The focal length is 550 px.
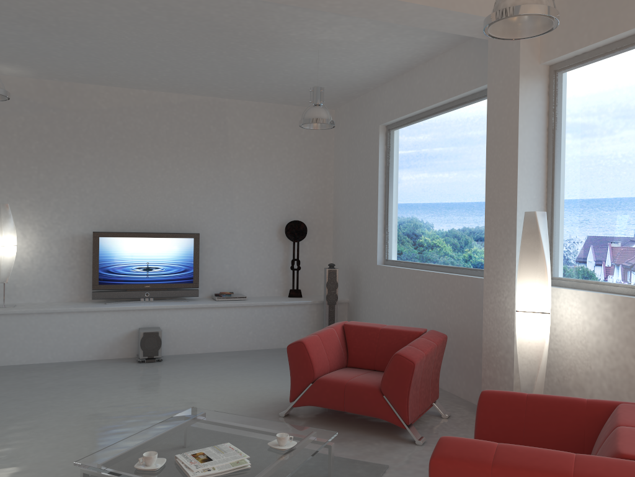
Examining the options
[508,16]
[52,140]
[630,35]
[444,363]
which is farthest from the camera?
[52,140]

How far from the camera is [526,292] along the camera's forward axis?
13.0ft

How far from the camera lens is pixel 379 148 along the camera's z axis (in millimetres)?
7103

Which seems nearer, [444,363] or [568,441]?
[568,441]

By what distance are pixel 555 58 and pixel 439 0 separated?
41.1 inches

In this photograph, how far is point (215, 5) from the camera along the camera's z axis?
15.2ft

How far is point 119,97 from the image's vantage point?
736 cm

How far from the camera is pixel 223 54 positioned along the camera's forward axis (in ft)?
19.5

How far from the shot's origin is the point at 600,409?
2.93 meters

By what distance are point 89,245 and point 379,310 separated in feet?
12.8

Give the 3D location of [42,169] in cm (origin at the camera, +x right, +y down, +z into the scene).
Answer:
(-352, -88, 704)

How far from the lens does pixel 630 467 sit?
211cm

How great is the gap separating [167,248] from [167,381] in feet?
6.89

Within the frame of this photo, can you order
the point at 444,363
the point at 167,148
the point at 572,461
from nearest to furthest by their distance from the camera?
the point at 572,461
the point at 444,363
the point at 167,148

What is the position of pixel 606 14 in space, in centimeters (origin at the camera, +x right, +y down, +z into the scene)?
(204, -158, 390)

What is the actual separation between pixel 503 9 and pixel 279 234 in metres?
5.71

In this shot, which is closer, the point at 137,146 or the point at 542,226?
the point at 542,226

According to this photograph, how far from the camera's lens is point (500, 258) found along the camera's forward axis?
4603 mm

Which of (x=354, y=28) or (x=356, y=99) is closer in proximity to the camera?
(x=354, y=28)

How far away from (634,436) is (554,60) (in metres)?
3.07

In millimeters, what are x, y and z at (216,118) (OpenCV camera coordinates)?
(-1445, -1701, 7836)

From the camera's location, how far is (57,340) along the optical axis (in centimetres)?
659

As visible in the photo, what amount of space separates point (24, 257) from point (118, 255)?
1.14m
